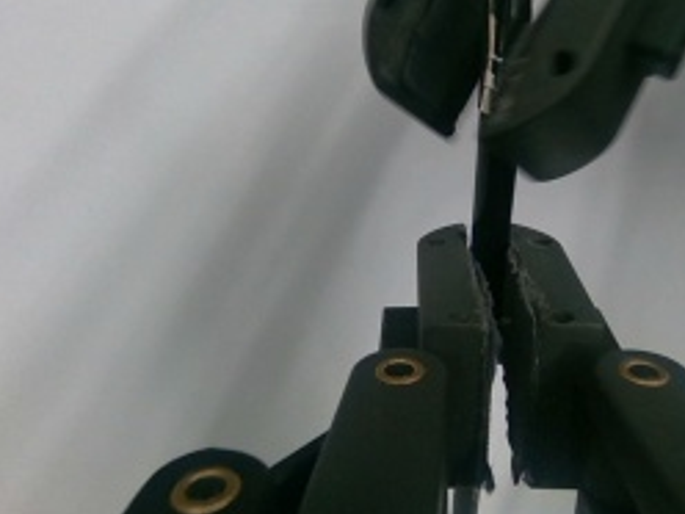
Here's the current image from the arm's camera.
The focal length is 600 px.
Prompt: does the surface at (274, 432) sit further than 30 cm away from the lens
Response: No

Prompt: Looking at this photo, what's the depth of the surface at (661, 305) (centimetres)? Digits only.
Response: 20.2

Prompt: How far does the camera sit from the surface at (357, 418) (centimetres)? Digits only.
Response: 6.7

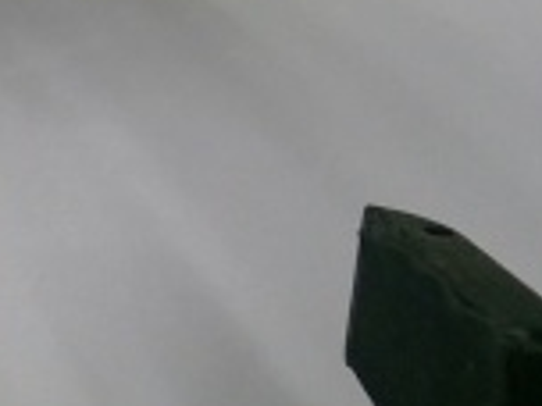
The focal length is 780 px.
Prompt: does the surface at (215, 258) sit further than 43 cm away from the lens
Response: No

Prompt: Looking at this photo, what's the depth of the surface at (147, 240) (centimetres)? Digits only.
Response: 21.5

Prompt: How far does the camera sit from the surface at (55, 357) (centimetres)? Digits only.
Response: 19.6

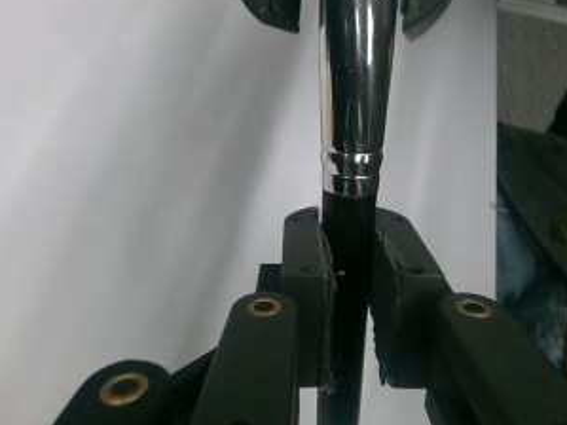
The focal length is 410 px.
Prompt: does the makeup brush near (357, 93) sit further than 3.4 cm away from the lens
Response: Yes

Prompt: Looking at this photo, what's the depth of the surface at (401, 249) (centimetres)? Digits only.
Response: 8.7

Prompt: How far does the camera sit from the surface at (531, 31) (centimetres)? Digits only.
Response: 113.0

